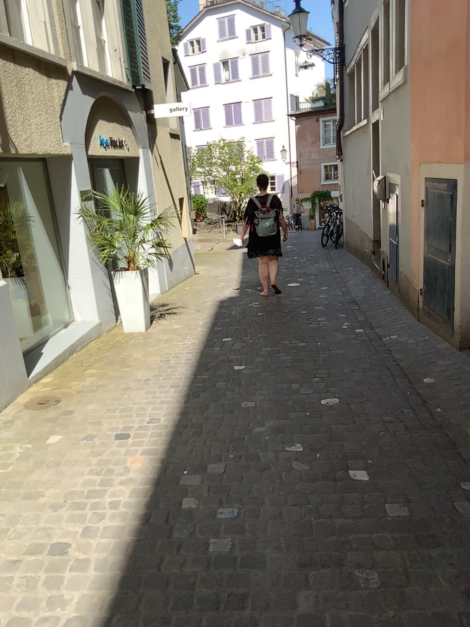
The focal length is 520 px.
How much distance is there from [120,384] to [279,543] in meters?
2.24

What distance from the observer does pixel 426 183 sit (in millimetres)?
4590

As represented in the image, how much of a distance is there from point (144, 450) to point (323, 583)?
4.50ft

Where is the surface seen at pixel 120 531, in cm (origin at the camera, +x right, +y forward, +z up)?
(-51, 228, -96)

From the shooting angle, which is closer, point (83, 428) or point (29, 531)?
point (29, 531)

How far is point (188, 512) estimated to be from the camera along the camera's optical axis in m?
2.39

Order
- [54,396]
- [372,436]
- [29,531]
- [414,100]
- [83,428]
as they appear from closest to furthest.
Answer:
[29,531], [372,436], [83,428], [54,396], [414,100]

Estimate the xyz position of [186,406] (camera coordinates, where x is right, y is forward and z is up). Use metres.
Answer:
(-0.34, 3.58, -0.65)

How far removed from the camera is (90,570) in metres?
2.05

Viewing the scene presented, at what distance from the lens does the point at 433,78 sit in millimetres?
4070

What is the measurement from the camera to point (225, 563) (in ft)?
6.73

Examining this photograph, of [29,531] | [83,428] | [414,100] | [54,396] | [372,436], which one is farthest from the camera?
[414,100]

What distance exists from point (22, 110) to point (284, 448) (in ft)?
11.6

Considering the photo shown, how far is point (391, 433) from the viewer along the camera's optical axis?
301 cm

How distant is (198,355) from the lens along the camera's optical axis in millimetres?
4734

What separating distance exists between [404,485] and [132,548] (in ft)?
4.23

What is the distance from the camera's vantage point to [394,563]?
1.99 m

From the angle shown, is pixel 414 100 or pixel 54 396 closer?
pixel 54 396

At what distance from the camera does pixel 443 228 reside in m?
4.24

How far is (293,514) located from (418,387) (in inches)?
67.2

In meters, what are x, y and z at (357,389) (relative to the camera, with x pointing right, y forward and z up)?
(0.86, 3.71, -0.55)

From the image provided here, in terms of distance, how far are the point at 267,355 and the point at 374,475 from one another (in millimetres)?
2130

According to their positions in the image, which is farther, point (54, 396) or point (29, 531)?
point (54, 396)
